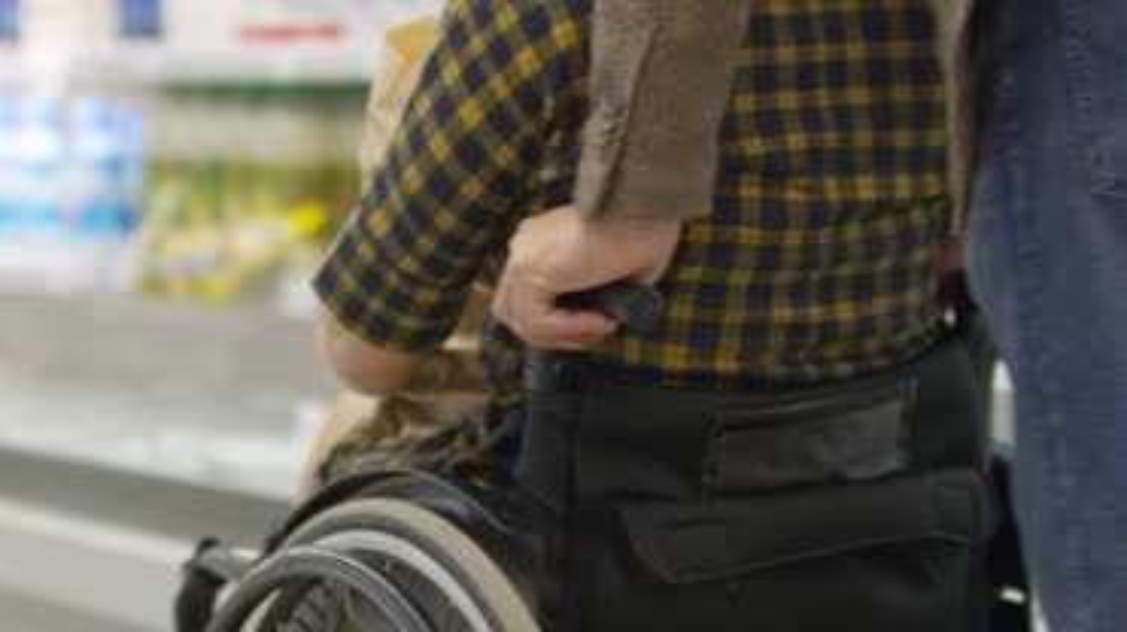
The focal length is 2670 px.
how far away is the point at 469,539 from the camera in this shot
(Unit: feet) Leave out the unit. Answer: 5.5
what depth is the wheelchair push handle at
(Unit: feet) Leave out the unit. Answer: 5.3
Please tell me the depth of the point at 557,278 as seen from the camera. (Unit: feet) Leave out the unit. Answer: 5.3
The point at 387,259 — depth? (Unit: feet) Leave out the unit. Answer: 5.7
Is the point at 821,539 in excess of 9 feet from the lens? (yes/no) Answer: no
I need the actual distance from the wheelchair push handle at 621,305 to the point at 821,539, not the on-screen one. (Unit: feet) Leave out the unit. Answer: 0.7
